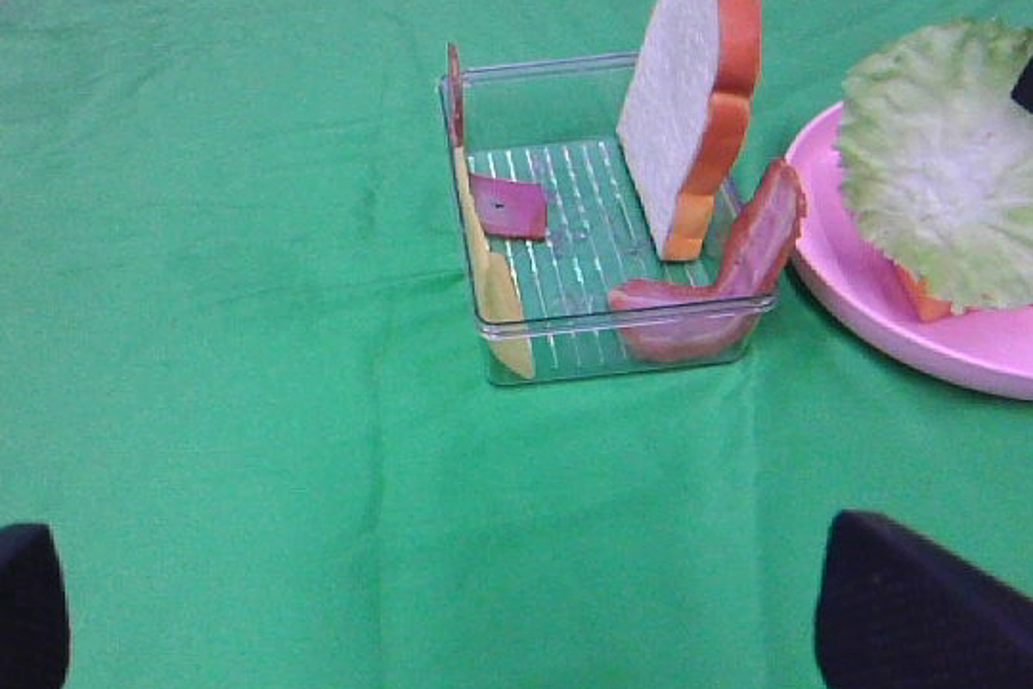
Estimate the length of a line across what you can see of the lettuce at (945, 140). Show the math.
Physical span: about 12.4 cm
Opposite edges: (937, 25), (958, 310)
Span in the image = sqrt((958 - 937)^2 + (310 - 25)^2) = 286 px
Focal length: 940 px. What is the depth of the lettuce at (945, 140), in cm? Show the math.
Distance from the camera = focal length * physical span / span in the image = 940 * 12.4 / 286 = 40.8 cm
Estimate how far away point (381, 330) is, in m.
0.471
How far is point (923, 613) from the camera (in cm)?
9.9
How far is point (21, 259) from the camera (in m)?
0.514
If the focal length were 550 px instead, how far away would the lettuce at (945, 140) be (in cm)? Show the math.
Distance from the camera = focal length * physical span / span in the image = 550 * 12.4 / 286 = 23.8 cm
